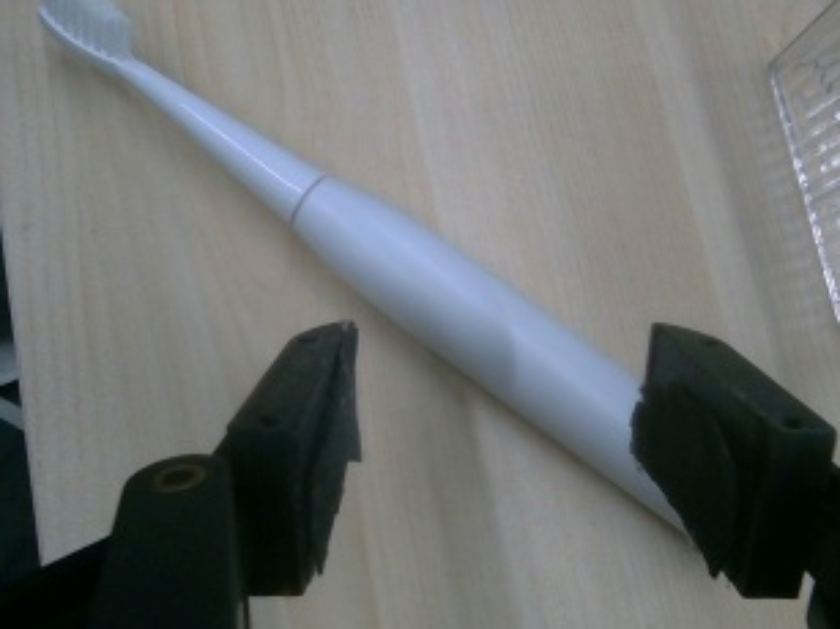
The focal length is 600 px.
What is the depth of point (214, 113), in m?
0.150
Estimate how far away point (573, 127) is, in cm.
18.0
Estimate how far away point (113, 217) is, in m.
0.153
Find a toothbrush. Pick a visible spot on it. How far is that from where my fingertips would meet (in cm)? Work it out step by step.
Where the fingertips would meet: at (491, 371), depth ≈ 11.2 cm
Toothbrush: at (436, 291), depth ≈ 14.5 cm
Ahead = object depth - fingertip depth = 14.5 - 11.2 = 3.3 cm
Right of the fingertips ≈ -1.1 cm
Down from the fingertips ≈ -1.7 cm
Total distance = √(ahead² + right² + down²) = √(3.3² + (-1.1)² + (-1.7)²) = 3.9 cm
